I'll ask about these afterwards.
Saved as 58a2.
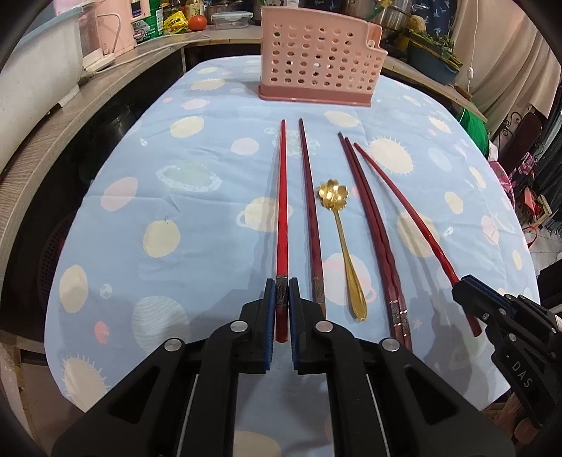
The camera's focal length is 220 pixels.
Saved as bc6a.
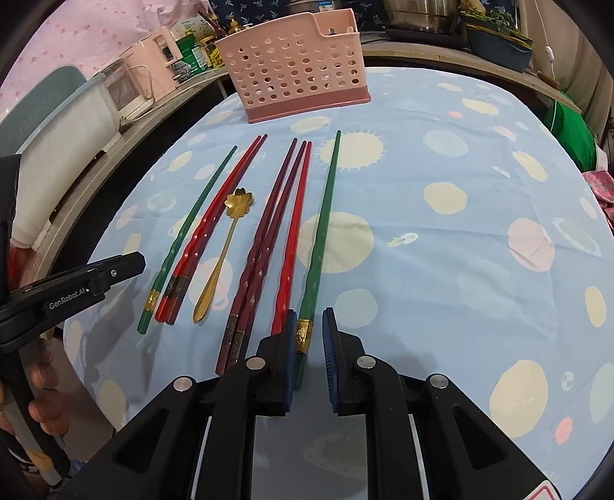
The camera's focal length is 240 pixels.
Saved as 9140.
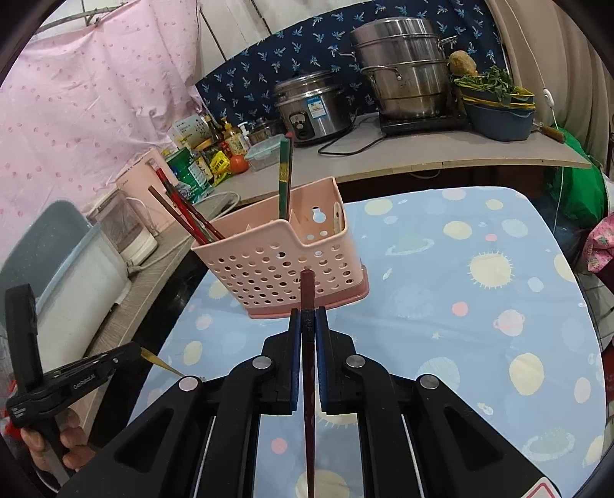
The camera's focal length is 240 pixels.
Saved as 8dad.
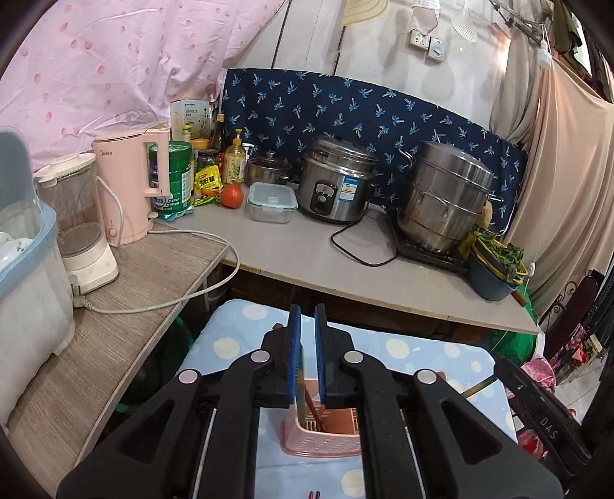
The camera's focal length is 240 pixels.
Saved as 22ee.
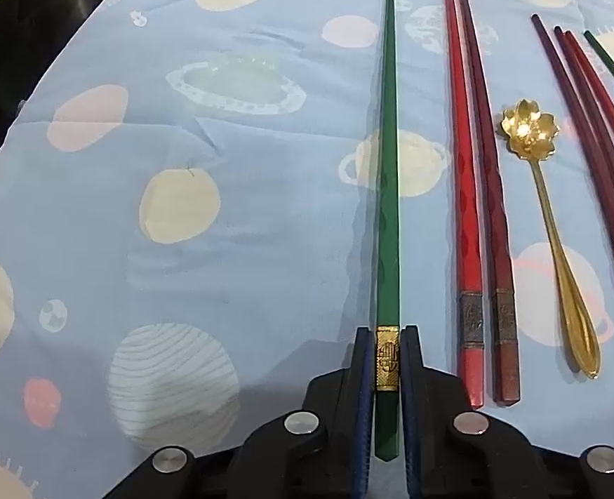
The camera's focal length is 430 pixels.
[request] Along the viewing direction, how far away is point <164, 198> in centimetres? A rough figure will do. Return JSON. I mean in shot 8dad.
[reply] {"estimate_cm": 54}
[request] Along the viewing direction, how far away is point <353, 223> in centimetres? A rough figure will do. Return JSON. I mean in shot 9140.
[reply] {"estimate_cm": 42}
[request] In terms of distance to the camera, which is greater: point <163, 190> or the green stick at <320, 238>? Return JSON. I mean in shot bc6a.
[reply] {"estimate": "point <163, 190>"}
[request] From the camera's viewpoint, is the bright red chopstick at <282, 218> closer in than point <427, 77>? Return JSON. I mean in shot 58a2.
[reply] {"estimate": true}
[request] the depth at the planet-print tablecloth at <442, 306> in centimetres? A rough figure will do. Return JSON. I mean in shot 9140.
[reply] {"estimate_cm": 24}
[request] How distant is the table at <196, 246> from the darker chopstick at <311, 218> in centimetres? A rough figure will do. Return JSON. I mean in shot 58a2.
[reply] {"estimate_cm": 9}
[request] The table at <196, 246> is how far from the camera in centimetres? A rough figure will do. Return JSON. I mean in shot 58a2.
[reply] {"estimate_cm": 15}
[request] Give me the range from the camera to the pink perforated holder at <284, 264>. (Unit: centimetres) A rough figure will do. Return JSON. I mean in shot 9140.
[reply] {"estimate_cm": 26}
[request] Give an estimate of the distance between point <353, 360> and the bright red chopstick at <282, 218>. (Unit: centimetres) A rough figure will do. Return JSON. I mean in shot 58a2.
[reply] {"estimate_cm": 12}
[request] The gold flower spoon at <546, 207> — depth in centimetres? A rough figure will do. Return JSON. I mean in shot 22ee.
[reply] {"estimate_cm": 15}
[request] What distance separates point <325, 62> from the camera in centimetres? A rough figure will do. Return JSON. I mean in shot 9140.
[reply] {"estimate_cm": 74}
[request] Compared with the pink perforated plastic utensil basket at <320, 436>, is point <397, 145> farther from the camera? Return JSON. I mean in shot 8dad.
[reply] {"estimate": true}
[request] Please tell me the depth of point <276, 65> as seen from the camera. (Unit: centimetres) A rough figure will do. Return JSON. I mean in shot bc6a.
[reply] {"estimate_cm": 23}
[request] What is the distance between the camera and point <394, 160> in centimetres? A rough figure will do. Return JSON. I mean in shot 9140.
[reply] {"estimate_cm": 49}
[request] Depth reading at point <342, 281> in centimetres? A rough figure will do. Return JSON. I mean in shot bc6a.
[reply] {"estimate_cm": 14}
